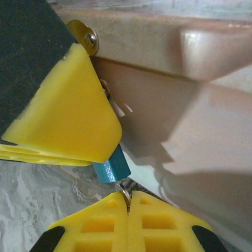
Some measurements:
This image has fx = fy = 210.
**Estimate the distance that separates the spot at (114, 67) and the silvery key at (125, 192). Use m. Answer in JSON.**
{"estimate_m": 0.053}

**Estimate the distance that separates the spot at (90, 117) and the tiny blue padlock at (113, 168). Use m. Answer in JSON.**
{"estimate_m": 0.030}

**Estimate the distance that separates the spot at (94, 33) and the spot at (83, 68). Use m. Answer in JSON.**
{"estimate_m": 0.018}

**Estimate the distance that separates the spot at (91, 51) and the spot at (20, 164). Use m. Answer in JSON.**
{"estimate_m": 0.155}

**Is the silvery key at (125, 192) further back in the scene than the spot at (20, 164)? Answer in JSON.**
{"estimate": false}

**What distance separates the tiny blue padlock at (113, 168) from the camera (m)? Answer in JSON.**
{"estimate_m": 0.090}

